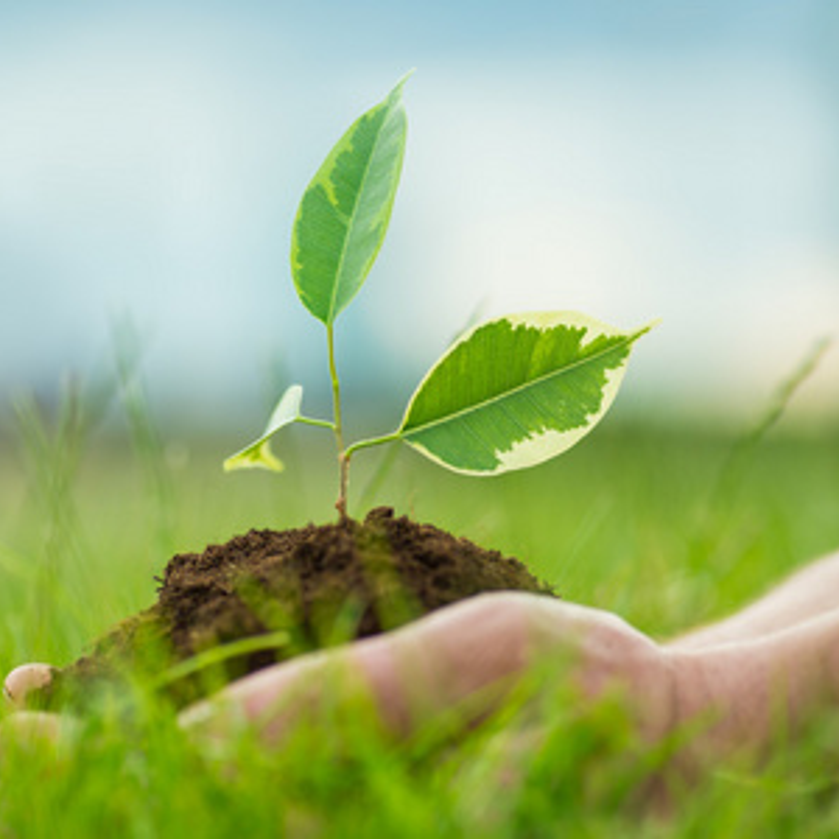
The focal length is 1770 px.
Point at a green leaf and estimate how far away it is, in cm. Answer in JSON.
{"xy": [518, 392], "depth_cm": 38.6}
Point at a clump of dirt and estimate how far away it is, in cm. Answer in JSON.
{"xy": [286, 602], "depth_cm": 36.3}
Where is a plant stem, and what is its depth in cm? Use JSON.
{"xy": [336, 429], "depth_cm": 39.1}
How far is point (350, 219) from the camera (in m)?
0.389
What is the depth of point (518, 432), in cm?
38.5
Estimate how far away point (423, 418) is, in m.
0.389
